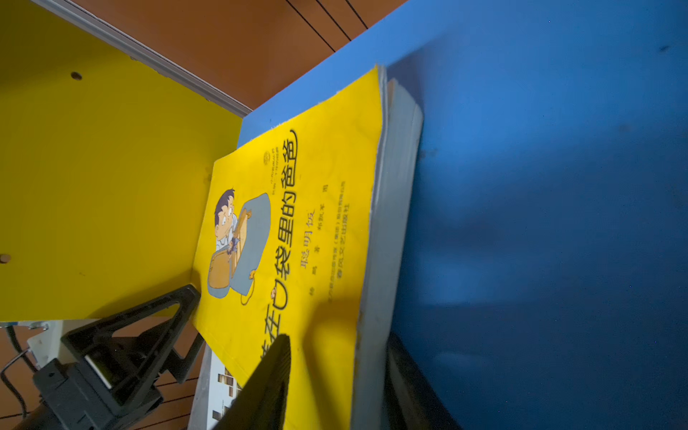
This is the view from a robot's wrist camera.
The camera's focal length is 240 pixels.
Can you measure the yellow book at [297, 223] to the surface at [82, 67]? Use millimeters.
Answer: approx. 215 millimetres
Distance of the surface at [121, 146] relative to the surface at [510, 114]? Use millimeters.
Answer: approx. 265 millimetres
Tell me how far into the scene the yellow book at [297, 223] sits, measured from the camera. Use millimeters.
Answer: approx. 121 millimetres
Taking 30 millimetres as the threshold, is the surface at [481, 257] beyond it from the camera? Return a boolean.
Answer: true
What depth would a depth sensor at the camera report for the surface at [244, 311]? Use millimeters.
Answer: approx. 144 millimetres
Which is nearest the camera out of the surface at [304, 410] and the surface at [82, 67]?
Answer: the surface at [304, 410]
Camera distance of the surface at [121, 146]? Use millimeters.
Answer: approx. 198 millimetres
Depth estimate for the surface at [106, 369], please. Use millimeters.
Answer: approx. 164 millimetres
